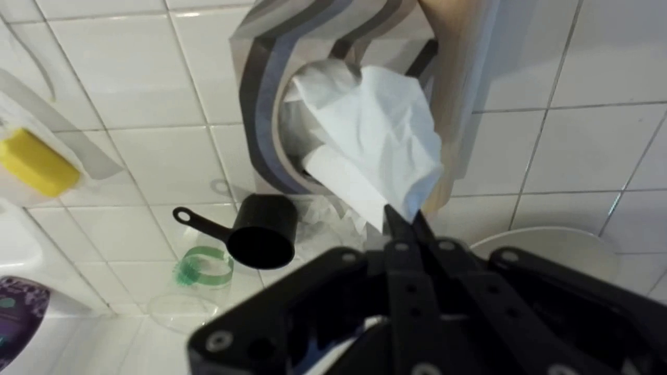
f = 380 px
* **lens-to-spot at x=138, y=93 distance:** 37.4 cm
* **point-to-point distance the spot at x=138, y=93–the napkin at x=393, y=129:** 31.4 cm
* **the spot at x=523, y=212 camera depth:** 46.0 cm
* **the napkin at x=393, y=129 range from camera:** 15.6 cm
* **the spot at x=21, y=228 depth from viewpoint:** 51.8 cm
